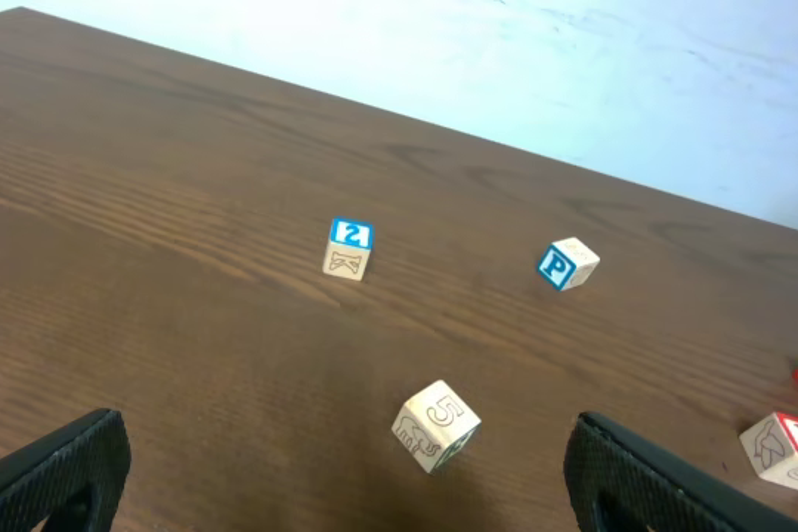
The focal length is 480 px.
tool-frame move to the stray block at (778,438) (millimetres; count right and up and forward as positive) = (258, -143, 139)
